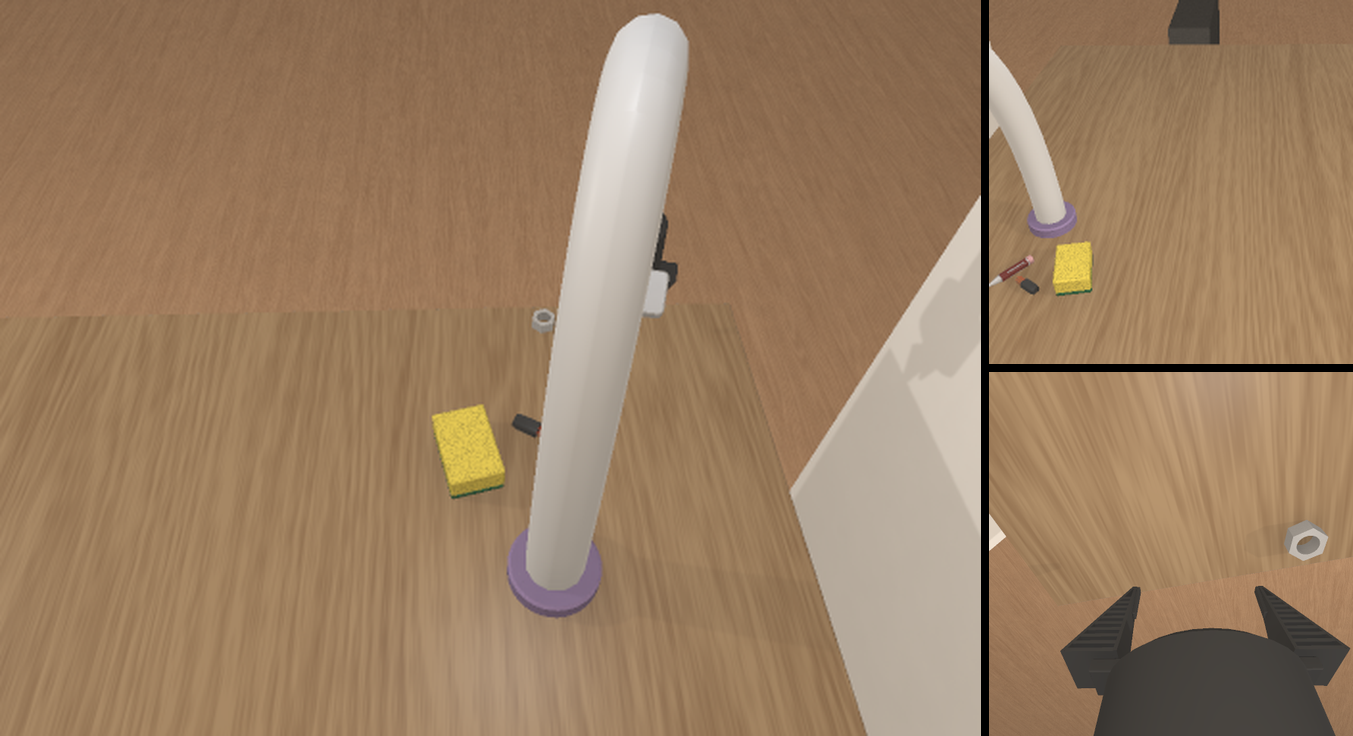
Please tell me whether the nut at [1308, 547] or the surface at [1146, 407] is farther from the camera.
nut at [1308, 547]
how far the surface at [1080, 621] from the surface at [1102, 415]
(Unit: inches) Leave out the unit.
62.4
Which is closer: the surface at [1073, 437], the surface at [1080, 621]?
surface at [1073, 437]
